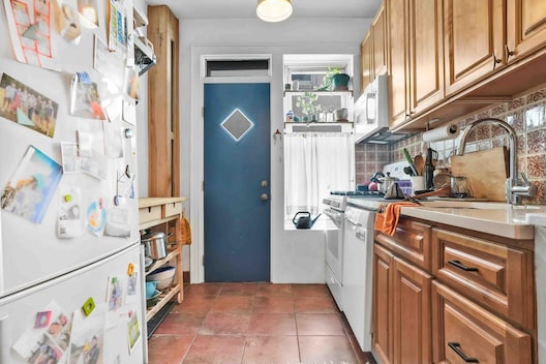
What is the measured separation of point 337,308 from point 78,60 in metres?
2.36

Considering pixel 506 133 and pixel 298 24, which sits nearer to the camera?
pixel 506 133

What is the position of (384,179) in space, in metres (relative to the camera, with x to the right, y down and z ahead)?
(0.88, -0.02, 2.45)

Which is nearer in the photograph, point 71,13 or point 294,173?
point 71,13

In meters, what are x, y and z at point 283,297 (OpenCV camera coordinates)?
(0.10, 1.03, 2.78)

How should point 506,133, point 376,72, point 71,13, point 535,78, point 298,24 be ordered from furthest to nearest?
point 298,24 → point 376,72 → point 506,133 → point 535,78 → point 71,13

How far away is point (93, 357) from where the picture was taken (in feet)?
3.14

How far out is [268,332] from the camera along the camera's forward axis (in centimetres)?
212

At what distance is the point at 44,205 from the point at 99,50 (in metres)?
0.57

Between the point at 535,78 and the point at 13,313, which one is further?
the point at 535,78

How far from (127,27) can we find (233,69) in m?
2.12

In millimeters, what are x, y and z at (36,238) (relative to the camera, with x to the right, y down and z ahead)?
(-572, 137, 776)

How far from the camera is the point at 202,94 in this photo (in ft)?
10.6

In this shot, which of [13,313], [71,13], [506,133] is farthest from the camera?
[506,133]

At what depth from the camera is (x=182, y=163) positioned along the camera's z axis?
10.6ft

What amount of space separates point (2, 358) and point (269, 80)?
118 inches

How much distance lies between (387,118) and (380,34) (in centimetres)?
72

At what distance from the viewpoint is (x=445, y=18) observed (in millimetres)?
1537

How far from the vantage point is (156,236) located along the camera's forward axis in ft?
7.15

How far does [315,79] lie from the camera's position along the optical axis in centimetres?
342

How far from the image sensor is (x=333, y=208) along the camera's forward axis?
99.4 inches

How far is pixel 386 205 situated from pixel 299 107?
2.12m

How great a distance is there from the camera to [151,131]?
2.98 meters
